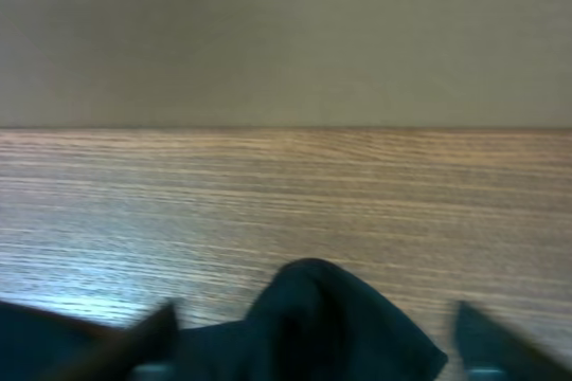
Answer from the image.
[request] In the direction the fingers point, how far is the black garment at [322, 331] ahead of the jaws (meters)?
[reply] 0.040 metres
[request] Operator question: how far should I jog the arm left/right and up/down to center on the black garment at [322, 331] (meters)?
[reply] Left 0.001 metres, down 0.050 metres
